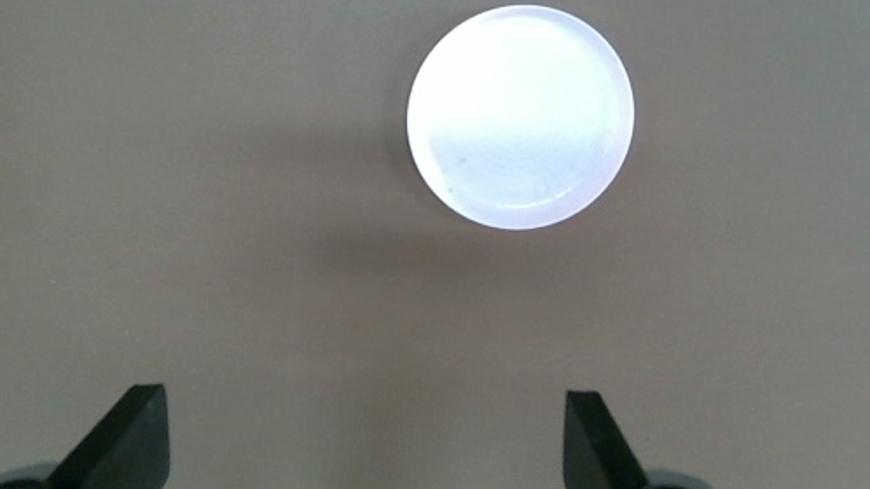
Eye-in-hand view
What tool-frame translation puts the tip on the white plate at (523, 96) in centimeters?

10.3 to the right / 6.5 up / 40.8 forward

